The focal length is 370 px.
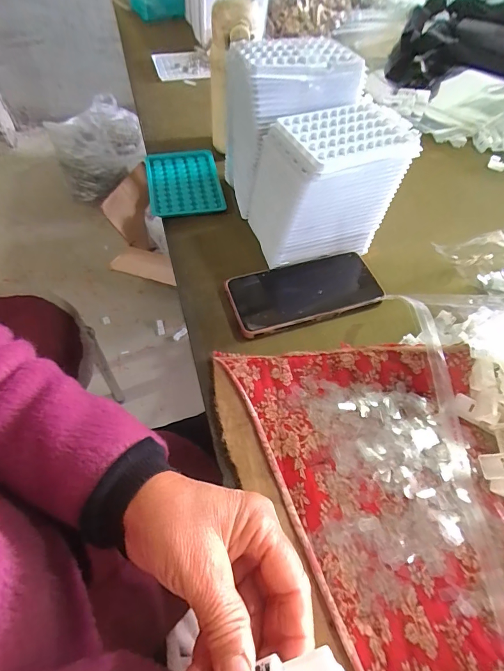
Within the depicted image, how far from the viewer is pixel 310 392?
1.118 feet

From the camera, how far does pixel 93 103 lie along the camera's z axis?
50.35 inches

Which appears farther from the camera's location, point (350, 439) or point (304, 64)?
point (304, 64)

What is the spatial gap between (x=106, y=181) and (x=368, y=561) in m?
1.474

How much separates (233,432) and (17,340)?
19.3 centimetres

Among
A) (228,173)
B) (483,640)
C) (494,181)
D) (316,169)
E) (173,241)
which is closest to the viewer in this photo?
(483,640)

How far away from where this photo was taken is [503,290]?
0.400 meters

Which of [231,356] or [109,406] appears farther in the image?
[231,356]

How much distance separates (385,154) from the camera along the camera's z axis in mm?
357

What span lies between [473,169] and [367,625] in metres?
0.624

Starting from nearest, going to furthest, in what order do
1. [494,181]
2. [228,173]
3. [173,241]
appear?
[173,241], [228,173], [494,181]

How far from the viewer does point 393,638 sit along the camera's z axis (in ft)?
0.819

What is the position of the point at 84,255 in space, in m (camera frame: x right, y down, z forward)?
(-0.628, -0.299, 1.378)

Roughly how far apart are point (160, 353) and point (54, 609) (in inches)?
36.20

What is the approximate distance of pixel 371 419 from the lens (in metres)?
0.326

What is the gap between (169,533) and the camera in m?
0.201

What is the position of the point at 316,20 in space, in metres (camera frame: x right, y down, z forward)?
(0.131, -0.644, 0.749)

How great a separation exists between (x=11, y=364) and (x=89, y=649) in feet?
0.671

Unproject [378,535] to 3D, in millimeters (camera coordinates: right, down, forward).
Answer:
(96, 153, 281)

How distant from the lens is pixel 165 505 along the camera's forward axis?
0.210 metres

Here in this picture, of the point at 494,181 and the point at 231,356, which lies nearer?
the point at 231,356

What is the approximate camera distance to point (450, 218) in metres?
0.504

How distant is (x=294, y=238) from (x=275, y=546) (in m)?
0.289
